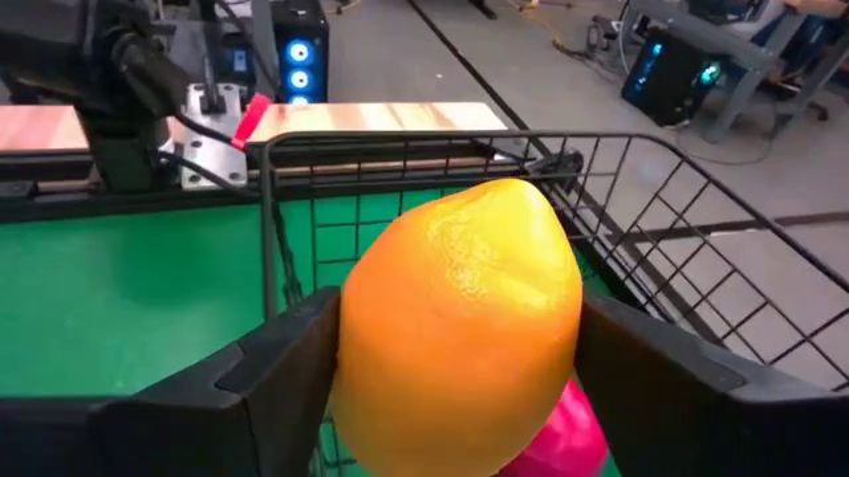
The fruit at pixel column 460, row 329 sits 0.023 m from the gripper's fingertips.
